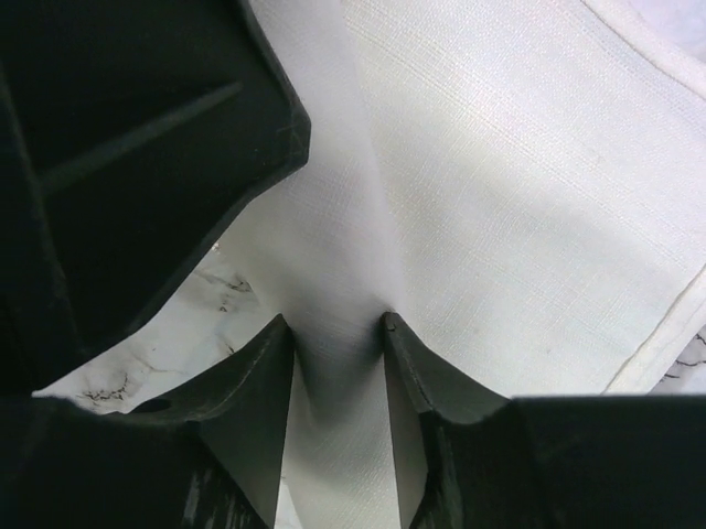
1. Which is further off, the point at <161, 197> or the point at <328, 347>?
point at <328, 347>
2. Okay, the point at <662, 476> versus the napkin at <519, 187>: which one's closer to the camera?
point at <662, 476>
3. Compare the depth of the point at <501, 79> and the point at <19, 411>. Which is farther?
point at <501, 79>
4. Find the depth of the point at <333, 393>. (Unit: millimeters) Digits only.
157
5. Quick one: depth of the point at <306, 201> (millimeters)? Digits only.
137
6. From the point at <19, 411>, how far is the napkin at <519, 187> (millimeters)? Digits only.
147
